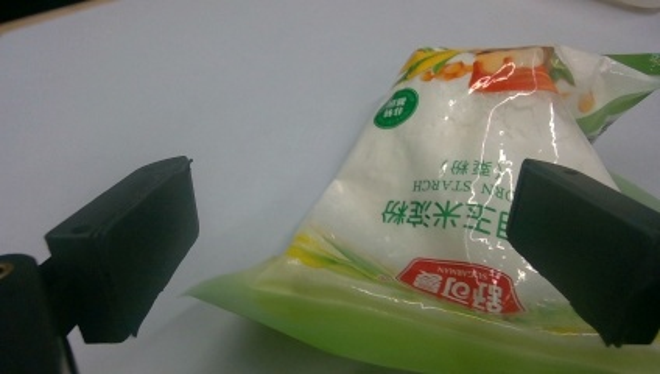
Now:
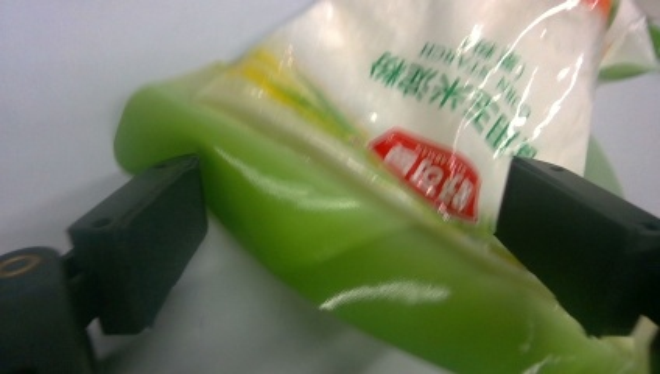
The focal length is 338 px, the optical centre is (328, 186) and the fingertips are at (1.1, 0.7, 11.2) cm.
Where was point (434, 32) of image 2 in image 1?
[417, 171]
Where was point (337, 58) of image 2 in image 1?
[353, 218]
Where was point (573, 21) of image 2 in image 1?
[524, 108]
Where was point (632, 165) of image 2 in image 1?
out of view
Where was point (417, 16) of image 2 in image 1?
[401, 163]
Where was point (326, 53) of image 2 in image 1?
[344, 217]
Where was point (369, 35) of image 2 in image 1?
[372, 191]
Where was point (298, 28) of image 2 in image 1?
[319, 208]
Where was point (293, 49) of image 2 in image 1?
[318, 223]
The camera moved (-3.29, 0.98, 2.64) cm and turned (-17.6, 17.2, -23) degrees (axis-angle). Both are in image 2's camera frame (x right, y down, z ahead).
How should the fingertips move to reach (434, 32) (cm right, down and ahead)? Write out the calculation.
Match in image 1: (417, 171)
Lens distortion: small
Corrected for the turn = (417, 171) rotated by (17.6, -17.2, 23) degrees = (337, 84)
Shift in x = 337 - 434 = -97 px
Pixels from centre = 337 - 328 = 9 px
Depth = (focal length * move right - pixels from centre * move ahead) / shift = (338 * (-3.29) - 9 * 2.64) / (-97) = (-1112.02 - 23.76) / (-97) = -1135.78 / (-97) = 11.7 cm
Right of the camera = (x - centre x) * depth / focal length = (434 - 328) * 11.7 / 338 = 3.7 cm
Down from the camera = (y - centre y) * depth / focal length = (32 - 186) * 11.7 / 338 = -5.3 cm
Offset = (right, down, depth) - fingertips = (3.7, -5.3, 11.7) - (1.1, 0.7, 11.2) = (2.6, -6.0, 0.5) cm
Is that point where the fingertips would close? no
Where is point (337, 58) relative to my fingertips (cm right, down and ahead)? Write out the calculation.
Match in image 1: (353, 218)
Lens distortion: small
Corrected for the turn = (353, 218) rotated by (17.6, -17.2, 23) degrees = (258, 101)
Shift in x = 258 - 337 = -79 px
Pixels from centre = 258 - 328 = -70 px
Depth = (focal length * move right - pixels from centre * move ahead) / shift = (338 * (-3.29) - (-70) * 2.64) / (-79) = (-1112.02 - (-184.8)) / (-79) = -927.22 / (-79) = 11.7 cm
Right of the camera = (x - centre x) * depth / focal length = (337 - 328) * 11.7 / 338 = 0.3 cm
Down from the camera = (y - centre y) * depth / focal length = (58 - 186) * 11.7 / 338 = -4.4 cm
Offset = (right, down, depth) - fingertips = (0.3, -4.4, 11.7) - (1.1, 0.7, 11.2) = (-0.8, -5.1, 0.5) cm
Is that point where the fingertips would close? no
